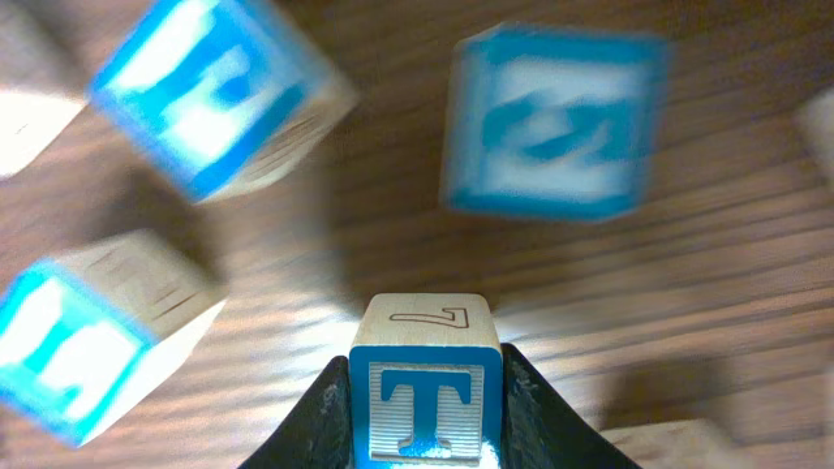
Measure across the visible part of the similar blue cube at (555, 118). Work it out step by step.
True size ≈ 3.1 cm
Edge pixels: (547, 218), (562, 33)
Size in pixels = √((562 - 547)² + (218 - 33)²) = 186 px
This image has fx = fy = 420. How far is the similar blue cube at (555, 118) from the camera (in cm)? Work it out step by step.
Depth = focal length × true size / size in pixels = 420 × 3.1 / 186 = 7.0 cm
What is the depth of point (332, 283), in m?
0.112
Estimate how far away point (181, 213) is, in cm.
11.1
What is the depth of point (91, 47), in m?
0.104
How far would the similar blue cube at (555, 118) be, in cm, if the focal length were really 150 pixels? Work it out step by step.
Depth = focal length × true size / size in pixels = 150 × 3.1 / 186 = 2.5 cm
